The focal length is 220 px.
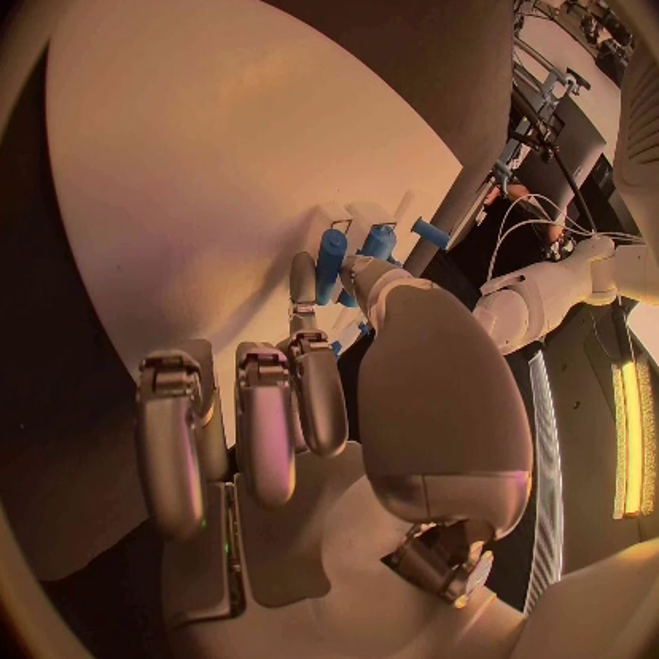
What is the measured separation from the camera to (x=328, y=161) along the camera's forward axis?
0.10 meters

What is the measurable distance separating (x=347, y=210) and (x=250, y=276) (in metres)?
0.07

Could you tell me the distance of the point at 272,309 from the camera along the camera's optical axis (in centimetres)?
15.2

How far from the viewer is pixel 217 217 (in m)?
0.07

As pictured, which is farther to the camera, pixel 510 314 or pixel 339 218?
pixel 510 314

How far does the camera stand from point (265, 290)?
0.427 ft

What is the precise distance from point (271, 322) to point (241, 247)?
0.07m

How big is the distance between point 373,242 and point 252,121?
0.10m

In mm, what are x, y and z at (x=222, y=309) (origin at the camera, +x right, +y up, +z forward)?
(-60, 8, 111)

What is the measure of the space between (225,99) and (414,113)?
4.82 inches

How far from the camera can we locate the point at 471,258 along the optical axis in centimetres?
215.7

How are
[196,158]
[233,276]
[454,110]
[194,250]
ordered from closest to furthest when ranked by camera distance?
[196,158]
[194,250]
[233,276]
[454,110]

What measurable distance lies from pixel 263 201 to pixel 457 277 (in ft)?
8.72

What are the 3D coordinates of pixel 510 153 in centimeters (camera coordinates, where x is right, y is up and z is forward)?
(99.8, 78.6, 76.2)

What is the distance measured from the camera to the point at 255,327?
14.9cm

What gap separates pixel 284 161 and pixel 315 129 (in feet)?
0.06

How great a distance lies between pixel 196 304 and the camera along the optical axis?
3.72 inches

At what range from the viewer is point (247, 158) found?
0.07 metres

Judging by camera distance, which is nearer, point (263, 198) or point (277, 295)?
point (263, 198)

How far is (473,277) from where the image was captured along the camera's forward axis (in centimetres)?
219.2

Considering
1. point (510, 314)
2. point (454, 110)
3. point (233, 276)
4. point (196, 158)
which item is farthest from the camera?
point (510, 314)

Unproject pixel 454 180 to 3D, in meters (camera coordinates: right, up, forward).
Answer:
(0.185, 0.178, 0.254)

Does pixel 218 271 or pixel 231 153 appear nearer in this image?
pixel 231 153
